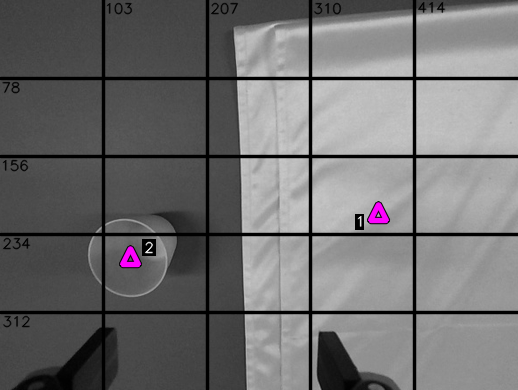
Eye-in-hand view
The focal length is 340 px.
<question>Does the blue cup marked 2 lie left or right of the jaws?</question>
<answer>left</answer>
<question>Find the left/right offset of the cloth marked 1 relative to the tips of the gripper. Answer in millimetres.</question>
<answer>165 millimetres to the right</answer>
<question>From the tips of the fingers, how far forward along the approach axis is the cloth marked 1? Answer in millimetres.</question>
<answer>222 millimetres</answer>
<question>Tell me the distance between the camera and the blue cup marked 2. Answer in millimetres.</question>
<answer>393 millimetres</answer>
